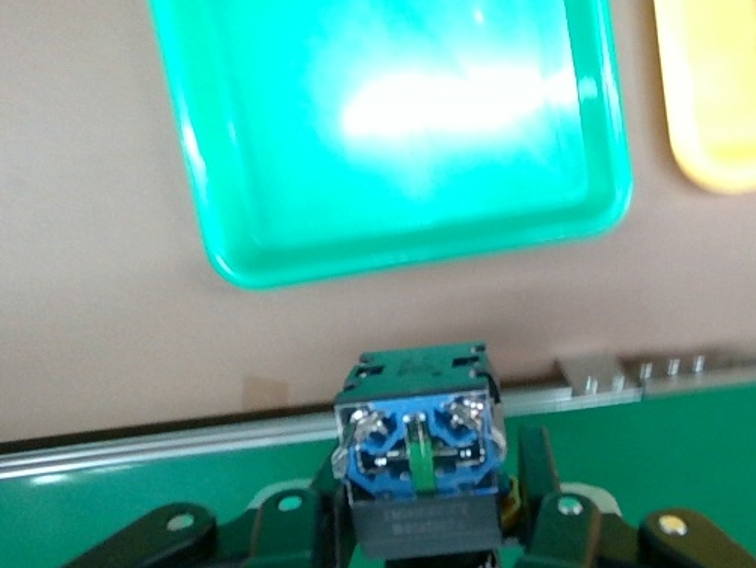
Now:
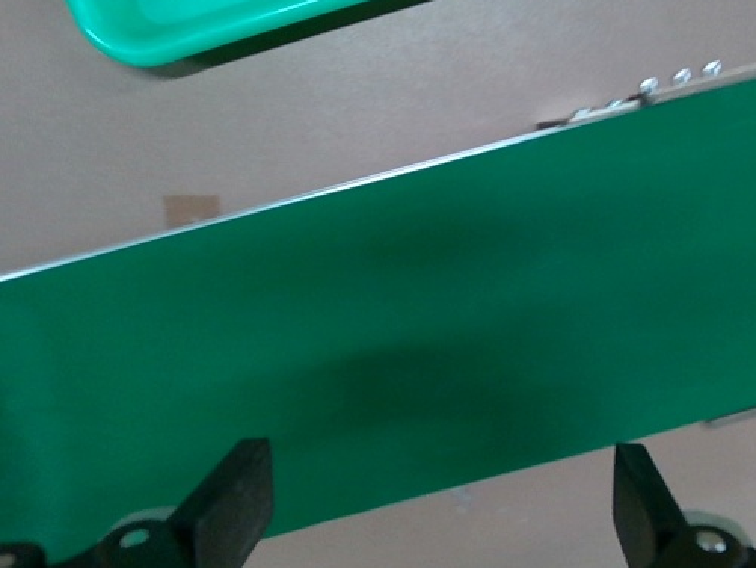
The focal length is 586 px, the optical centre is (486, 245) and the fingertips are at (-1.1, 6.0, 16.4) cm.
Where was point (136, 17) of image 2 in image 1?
[249, 244]
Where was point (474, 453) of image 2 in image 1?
out of view
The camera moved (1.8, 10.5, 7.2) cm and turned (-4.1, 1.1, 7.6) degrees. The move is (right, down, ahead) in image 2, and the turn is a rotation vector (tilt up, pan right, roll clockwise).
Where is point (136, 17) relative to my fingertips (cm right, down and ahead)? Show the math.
Match in image 1: (249, 244)
Lens distortion: small
With the camera's turn undone = (249, 244) rotated by (4.1, -1.1, -7.6) degrees = (235, 234)
Shift in y = 234 - 17 = 217 px
Pixels from centre = 234 - 245 = -11 px
Depth = (focal length × move down - pixels from centre × move ahead) / shift = (586 × 10.5 - (-11) × 7.2) / 217 = (6153 - (-79.2)) / 217 = 6232.2 / 217 = 28.7 cm
Right of the camera ≈ -17.4 cm
Down from the camera ≈ -11.3 cm
From the fingertips = (right, down, depth) - fingertips = (-17.4, -11.3, 28.7) - (-1.1, 6.0, 16.4) = (-16.3, -17.3, 12.3) cm
Is that point where the fingertips would close? no
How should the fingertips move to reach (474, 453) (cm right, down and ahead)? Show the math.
Match in image 1: out of view, so can't triangulate
Depth by eye ≈ 27.0 cm
Right of the camera = (x - centre x) × depth / focal length = (474 - 486) × 27.0 / 586 = -0.6 cm
Down from the camera = (y - centre y) × depth / focal length = (453 - 245) × 27.0 / 586 = 9.6 cm
From the fingertips = (right, down, depth) - fingertips = (-0.6, 9.6, 27.0) - (-1.1, 6.0, 16.4) = (0.5, 3.6, 10.6) cm
Is that point where the fingertips would close? no
